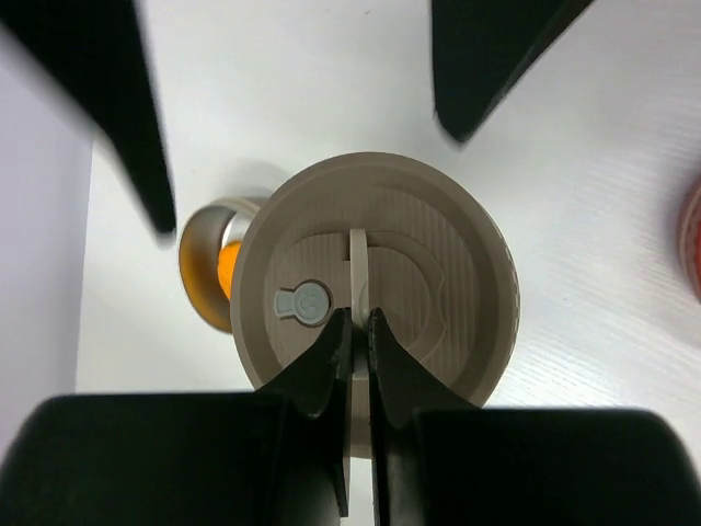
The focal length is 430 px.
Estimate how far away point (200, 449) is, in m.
0.032
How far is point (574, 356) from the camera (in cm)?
27.7
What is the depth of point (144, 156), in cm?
6.9
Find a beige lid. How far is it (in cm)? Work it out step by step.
Location: (441, 274)
Opposite edges: (237, 263), (515, 285)
Size in pixels = sqrt((515 - 237)^2 + (285 - 263)^2) = 279 px
Physical size ≈ 10.5 cm
Distance = focal length * physical size / size in pixels = 430 * 10.5 / 279 = 16.2 cm
